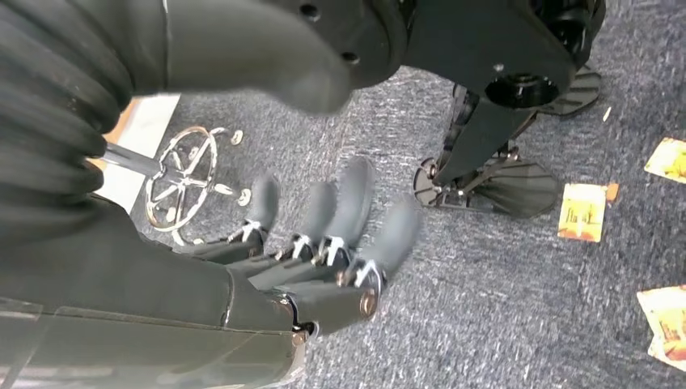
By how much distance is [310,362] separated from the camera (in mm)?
742

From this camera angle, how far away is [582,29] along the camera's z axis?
20.7 cm

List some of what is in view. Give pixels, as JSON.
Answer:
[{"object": "carpet", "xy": [518, 267]}]

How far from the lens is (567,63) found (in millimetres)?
208
